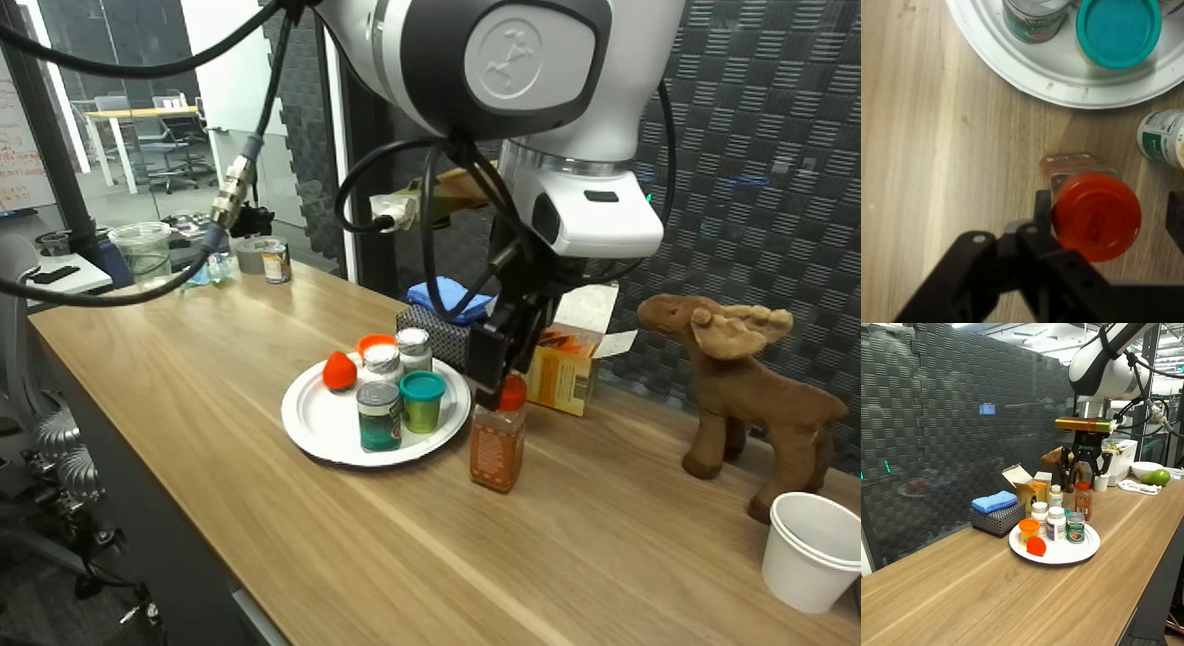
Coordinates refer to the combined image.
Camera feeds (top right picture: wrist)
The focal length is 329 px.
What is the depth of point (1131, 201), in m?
0.151
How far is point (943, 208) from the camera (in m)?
0.263
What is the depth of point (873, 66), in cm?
24.6
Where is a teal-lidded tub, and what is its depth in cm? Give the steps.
Location: (1118, 31)
Opposite edges: (1076, 35), (1159, 35)
Size in the image = 1159 - 1076 = 83 px
True size: about 5.0 cm
Distance from the camera = focal length * true size / size in the image = 329 * 5.0 / 83 = 19.8 cm
